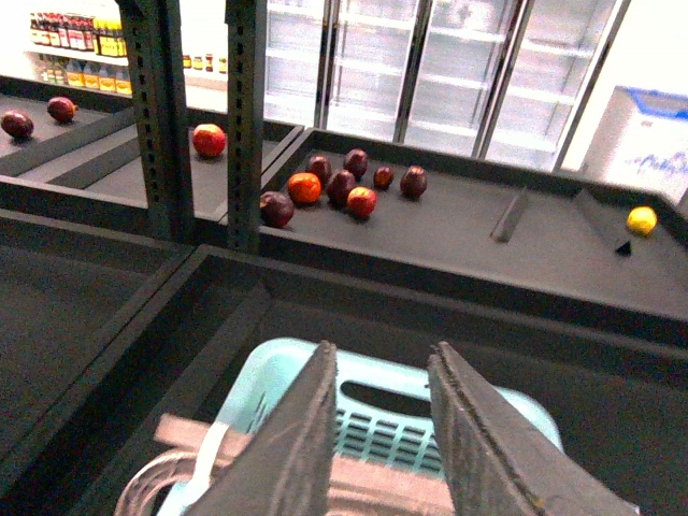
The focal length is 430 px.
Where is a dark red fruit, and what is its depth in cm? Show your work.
Pixel: (357, 158)
Opposite edges: (348, 153), (366, 171)
Size in the image = √((366 − 348)² + (171 − 153)²) = 25 px
Physical size ≈ 7.3 cm
Depth = focal length × physical size / size in the image = 430 × 7.3 / 25 = 125.6 cm
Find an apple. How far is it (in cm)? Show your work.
Pixel: (361, 201)
Opposite edges: (362, 187), (362, 217)
Size in the image = 217 − 187 = 30 px
Physical size ≈ 7.2 cm
Depth = focal length × physical size / size in the image = 430 × 7.2 / 30 = 103.2 cm
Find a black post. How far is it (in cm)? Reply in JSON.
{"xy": [152, 22], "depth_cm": 59.6}
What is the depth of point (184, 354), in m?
0.646
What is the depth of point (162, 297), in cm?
66.9
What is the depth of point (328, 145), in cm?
141.3
